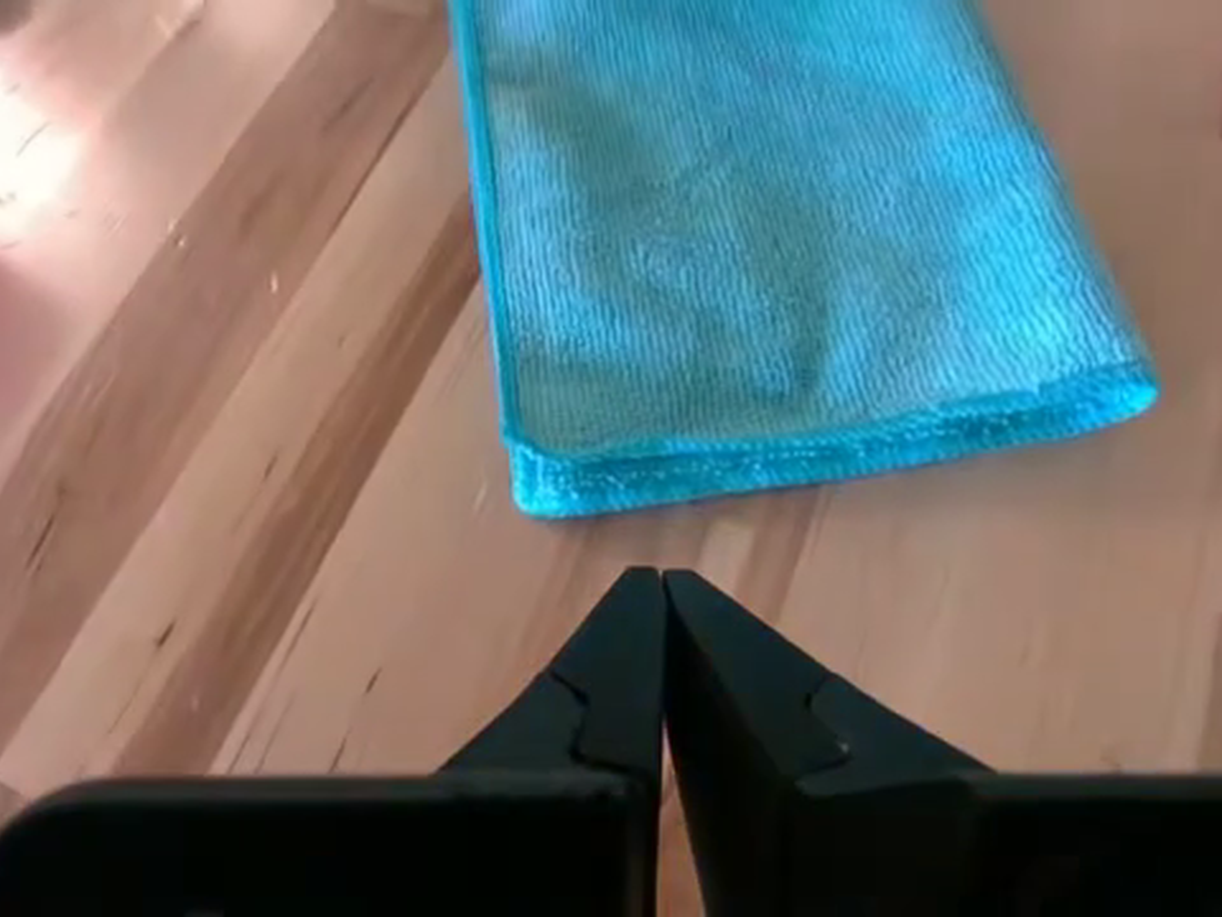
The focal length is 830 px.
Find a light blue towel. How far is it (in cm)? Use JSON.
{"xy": [803, 296], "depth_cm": 19.8}
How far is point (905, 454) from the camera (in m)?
0.181
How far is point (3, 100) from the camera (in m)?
0.251
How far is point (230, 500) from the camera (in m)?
0.197
